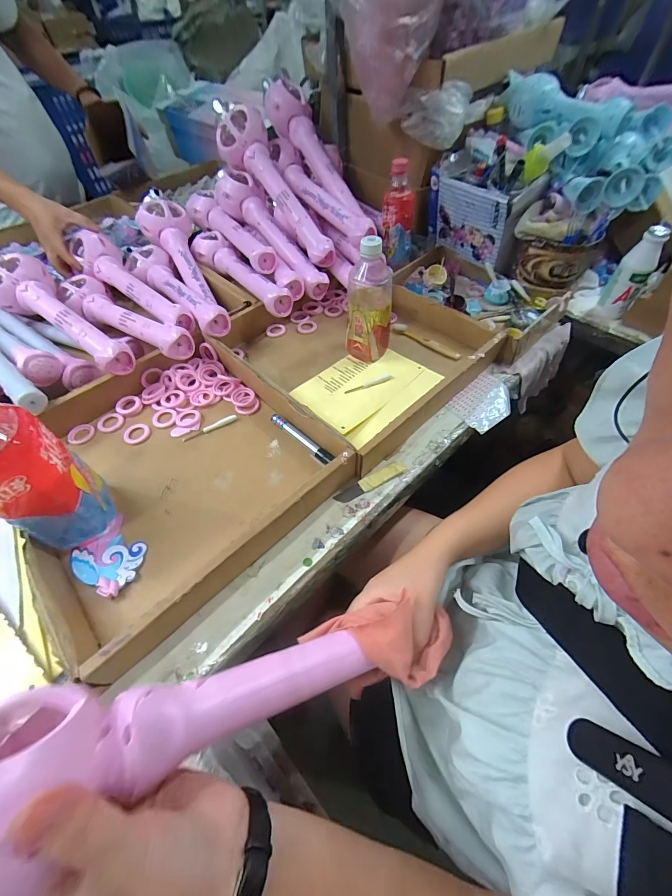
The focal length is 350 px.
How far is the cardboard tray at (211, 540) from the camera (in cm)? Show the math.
Edges: (69, 676), (341, 442)
True size parallel to the image plane ≈ 48.5 cm
Size in pixels = √((341 - 69)² + (676 - 442)²) = 359 px
Distance = focal length × true size / size in pixels = 350 × 48.5 / 359 = 47.3 cm
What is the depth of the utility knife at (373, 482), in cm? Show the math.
Edges: (335, 501), (403, 464)
True size parallel to the image plane ≈ 10.4 cm
Size in pixels = √((403 - 335)² + (501 - 464)²) = 77 px
Distance = focal length × true size / size in pixels = 350 × 10.4 / 77 = 47.3 cm
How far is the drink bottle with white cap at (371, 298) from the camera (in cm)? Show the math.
Edges: (371, 235), (368, 363)
True size parallel to the image plane ≈ 20.3 cm
Size in pixels = √((371 - 368)² + (363 - 235)²) = 128 px
Distance = focal length × true size / size in pixels = 350 × 20.3 / 128 = 55.5 cm
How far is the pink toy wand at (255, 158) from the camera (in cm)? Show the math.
Edges: (233, 105), (325, 268)
True size parallel to the image plane ≈ 35.5 cm
Size in pixels = √((325 - 233)² + (268 - 105)²) = 187 px
Distance = focal length × true size / size in pixels = 350 × 35.5 / 187 = 66.4 cm
